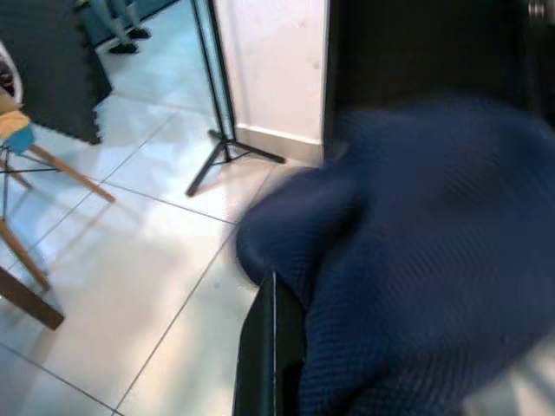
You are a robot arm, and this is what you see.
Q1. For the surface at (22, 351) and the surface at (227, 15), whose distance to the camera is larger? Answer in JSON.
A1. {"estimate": "surface at (227, 15)"}

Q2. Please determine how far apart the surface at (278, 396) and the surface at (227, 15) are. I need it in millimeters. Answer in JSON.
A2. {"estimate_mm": 1109}

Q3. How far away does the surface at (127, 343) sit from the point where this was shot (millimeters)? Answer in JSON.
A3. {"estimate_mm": 865}

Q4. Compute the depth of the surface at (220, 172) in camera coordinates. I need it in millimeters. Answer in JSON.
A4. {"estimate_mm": 1240}

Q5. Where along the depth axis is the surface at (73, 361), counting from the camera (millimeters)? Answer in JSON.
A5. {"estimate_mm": 846}

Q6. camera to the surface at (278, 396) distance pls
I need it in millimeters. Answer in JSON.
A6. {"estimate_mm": 64}

